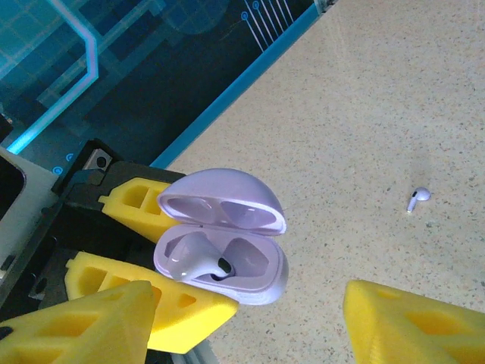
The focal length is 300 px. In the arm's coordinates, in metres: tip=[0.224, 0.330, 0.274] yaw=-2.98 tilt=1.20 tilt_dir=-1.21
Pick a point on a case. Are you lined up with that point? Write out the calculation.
Case: pixel (253, 260)
Spot straight below the gripper: (255, 300)
Error right in the picture: about 0.000 m
Error up in the picture: about 0.013 m
Picture right, in the arm's axes = (cos(yaw), sin(yaw)) = (cos(-2.98), sin(-2.98)) = (-0.987, -0.161)
Picture up, in the arm's axes = (-sin(yaw), cos(yaw)) = (0.161, -0.987)
Move = error right * picture right + error up * picture up = 0.000 * (-0.987, -0.161) + 0.013 * (0.161, -0.987) = (0.002, -0.013) m
Target = tip + move = (0.224, 0.330) + (0.002, -0.013) = (0.226, 0.317) m
Length of the move = sqrt(0.002^2 + (-0.013)^2) = 0.013 m
Lined up (within 0.02 m)? 0.013 < 0.02, so yes
